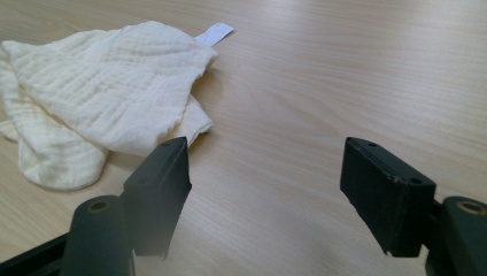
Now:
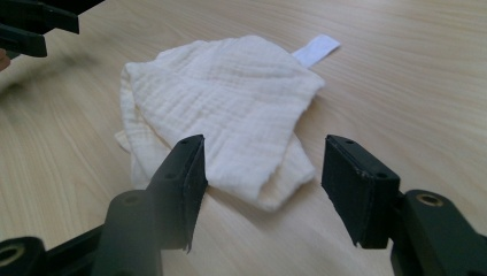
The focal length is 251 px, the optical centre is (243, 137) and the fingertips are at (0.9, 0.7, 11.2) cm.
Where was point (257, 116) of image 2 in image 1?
[157, 86]
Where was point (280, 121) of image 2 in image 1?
[178, 86]
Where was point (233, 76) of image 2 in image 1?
[134, 56]
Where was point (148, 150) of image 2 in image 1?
[37, 127]
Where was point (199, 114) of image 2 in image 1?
[96, 89]
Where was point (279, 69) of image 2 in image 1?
[176, 45]
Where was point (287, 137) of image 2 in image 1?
[185, 98]
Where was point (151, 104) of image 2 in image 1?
[38, 81]
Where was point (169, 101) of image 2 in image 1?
[61, 78]
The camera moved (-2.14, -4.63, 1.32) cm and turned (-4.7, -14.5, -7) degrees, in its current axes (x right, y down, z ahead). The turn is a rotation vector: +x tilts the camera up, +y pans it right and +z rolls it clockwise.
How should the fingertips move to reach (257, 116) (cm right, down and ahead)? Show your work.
Same point in image 1: (157, 86)
Lens distortion: small
Corrected for the turn = (157, 86) rotated by (4.7, 14.5, 7) degrees = (230, 61)
Shift in y = 61 - 116 = -55 px
Pixels from centre = 61 - 137 = -76 px
Depth = (focal length * move down - pixels from centre * move ahead) / shift = (251 * (-4.63) - (-76) * 1.32) / (-55) = (-1162.13 - (-100.32)) / (-55) = -1061.81 / (-55) = 19.3 cm
Right of the camera = (x - centre x) * depth / focal length = (257 - 243) * 19.3 / 251 = 1.1 cm
Down from the camera = (y - centre y) * depth / focal length = (116 - 137) * 19.3 / 251 = -1.6 cm
Offset = (right, down, depth) - fingertips = (1.1, -1.6, 19.3) - (0.9, 0.7, 11.2) = (0.2, -2.3, 8.1) cm
Would the fingertips close on that exact spot? no
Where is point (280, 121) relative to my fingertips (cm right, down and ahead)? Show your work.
Same point in image 1: (178, 86)
Lens distortion: small
Corrected for the turn = (178, 86) rotated by (4.7, 14.5, 7) degrees = (250, 62)
Shift in y = 62 - 121 = -59 px
Pixels from centre = 62 - 137 = -75 px
Depth = (focal length * move down - pixels from centre * move ahead) / shift = (251 * (-4.63) - (-75) * 1.32) / (-59) = (-1162.13 - (-99)) / (-59) = -1063.13 / (-59) = 18.0 cm
Right of the camera = (x - centre x) * depth / focal length = (280 - 243) * 18.0 / 251 = 2.7 cm
Down from the camera = (y - centre y) * depth / focal length = (121 - 137) * 18.0 / 251 = -1.1 cm
Offset = (right, down, depth) - fingertips = (2.7, -1.1, 18.0) - (0.9, 0.7, 11.2) = (1.8, -1.8, 6.8) cm
Would the fingertips close on that exact spot? no
